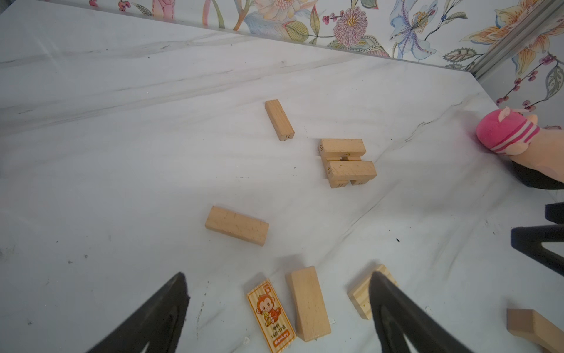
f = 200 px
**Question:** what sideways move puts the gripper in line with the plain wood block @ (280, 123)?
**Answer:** 0.3 inches to the right.

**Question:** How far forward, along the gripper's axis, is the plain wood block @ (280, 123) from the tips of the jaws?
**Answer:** 10.8 inches.

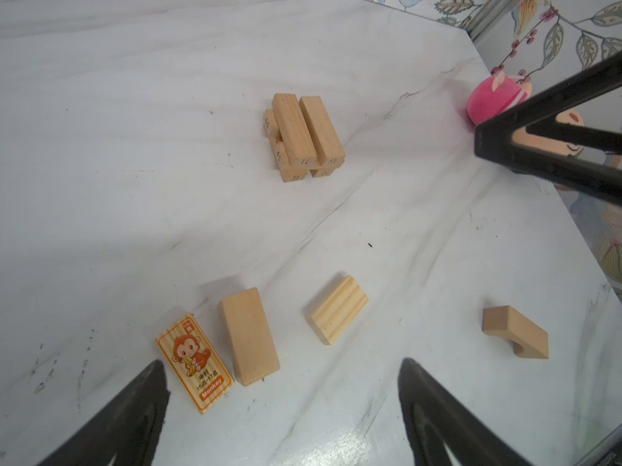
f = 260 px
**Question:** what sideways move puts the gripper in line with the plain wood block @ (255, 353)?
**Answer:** 0.8 inches to the left.

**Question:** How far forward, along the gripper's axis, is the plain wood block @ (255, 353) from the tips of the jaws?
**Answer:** 2.8 inches.

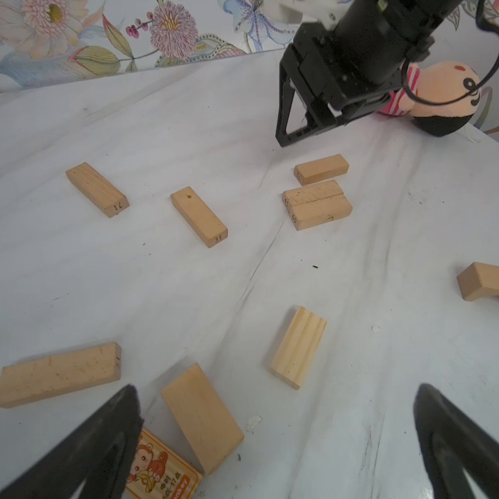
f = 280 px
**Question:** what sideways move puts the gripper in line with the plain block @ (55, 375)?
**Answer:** 6.4 inches to the left.

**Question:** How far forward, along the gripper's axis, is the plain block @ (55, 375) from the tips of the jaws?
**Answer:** 3.3 inches.

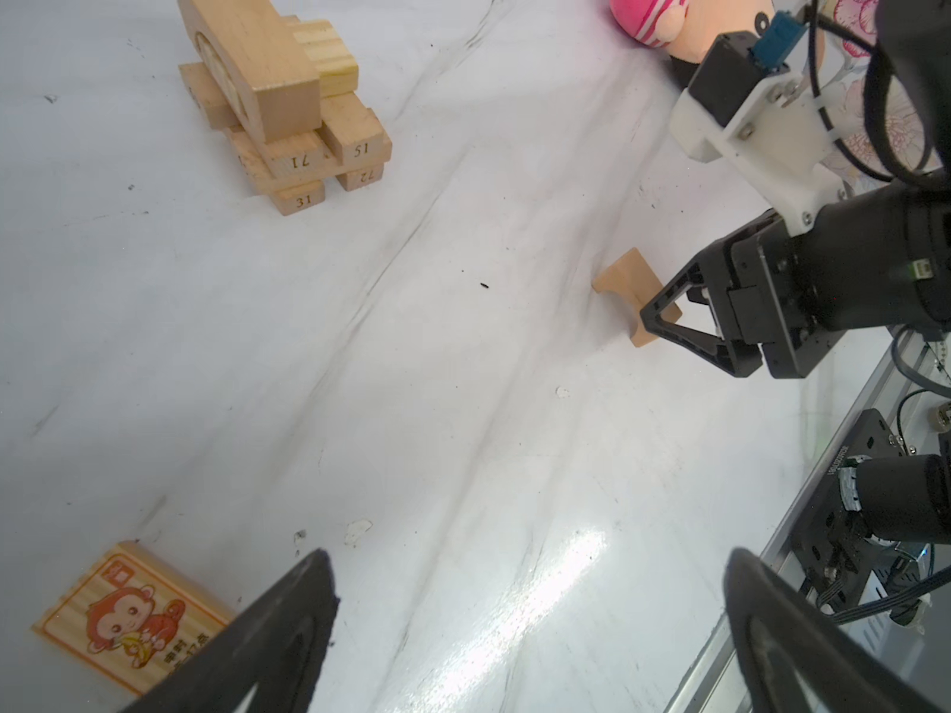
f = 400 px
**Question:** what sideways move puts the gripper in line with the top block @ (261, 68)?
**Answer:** 4.3 inches to the left.

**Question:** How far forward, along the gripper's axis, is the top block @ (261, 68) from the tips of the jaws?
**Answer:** 5.3 inches.

